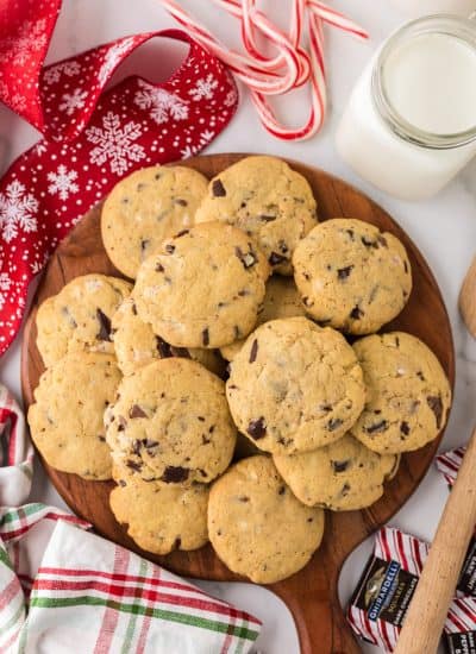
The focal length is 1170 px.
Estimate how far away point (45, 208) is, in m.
0.85
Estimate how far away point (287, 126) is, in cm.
85.6
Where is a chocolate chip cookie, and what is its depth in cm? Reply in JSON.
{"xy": [295, 387], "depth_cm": 71.9}
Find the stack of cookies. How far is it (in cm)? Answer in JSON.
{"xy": [275, 368], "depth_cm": 71.7}
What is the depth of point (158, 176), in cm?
79.6
